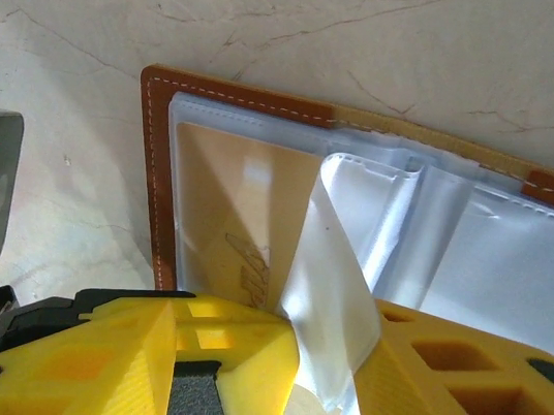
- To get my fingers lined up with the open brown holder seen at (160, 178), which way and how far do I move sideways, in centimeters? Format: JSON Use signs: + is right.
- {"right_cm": -3.4}
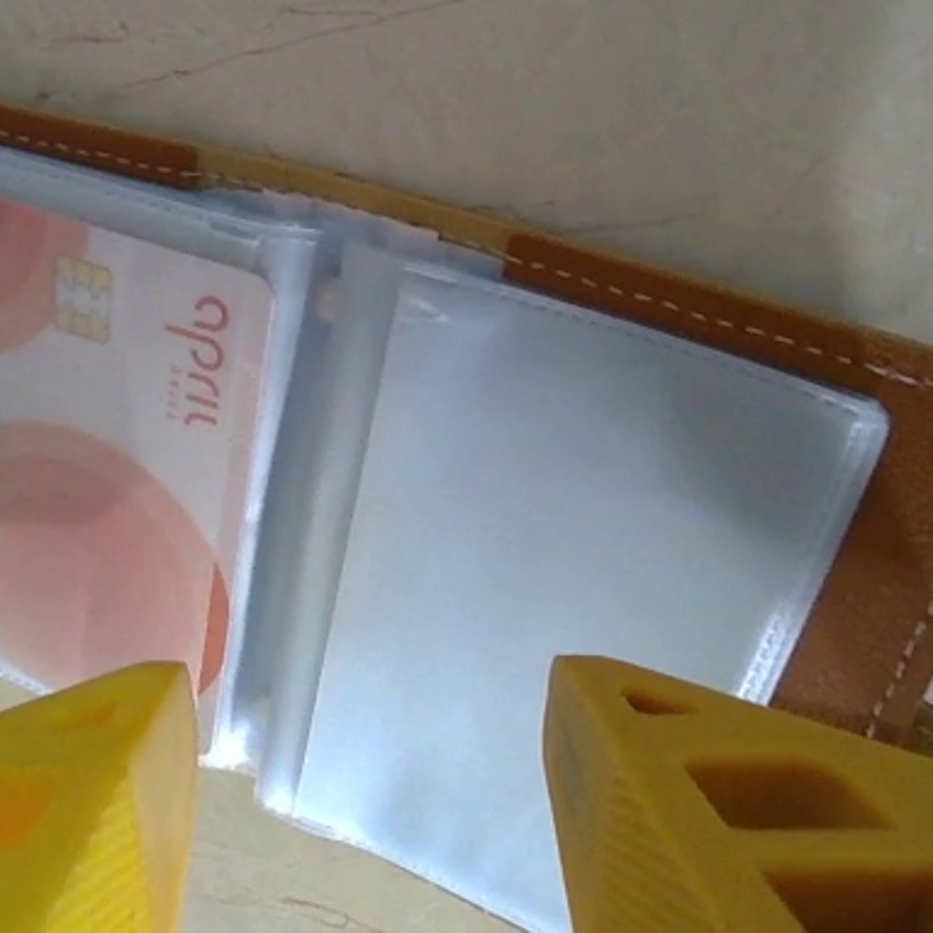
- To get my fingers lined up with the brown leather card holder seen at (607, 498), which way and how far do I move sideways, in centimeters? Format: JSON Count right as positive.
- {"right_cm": 2.9}
